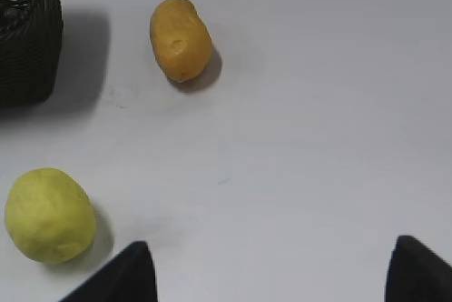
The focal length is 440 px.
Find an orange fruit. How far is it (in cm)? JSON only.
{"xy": [181, 39], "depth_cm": 40.9}
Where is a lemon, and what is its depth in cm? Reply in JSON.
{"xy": [49, 215], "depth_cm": 31.2}
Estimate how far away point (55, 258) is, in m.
0.326
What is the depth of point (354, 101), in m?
0.428
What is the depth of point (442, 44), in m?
0.464
